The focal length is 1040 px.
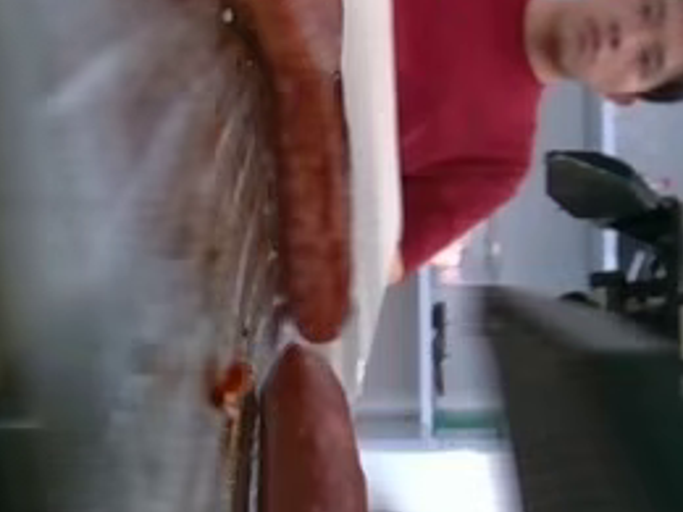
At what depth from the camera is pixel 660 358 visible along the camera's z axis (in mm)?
84

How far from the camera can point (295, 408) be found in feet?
0.530

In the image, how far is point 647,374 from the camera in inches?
3.24

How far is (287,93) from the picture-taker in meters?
0.175

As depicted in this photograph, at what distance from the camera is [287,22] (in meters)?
0.164
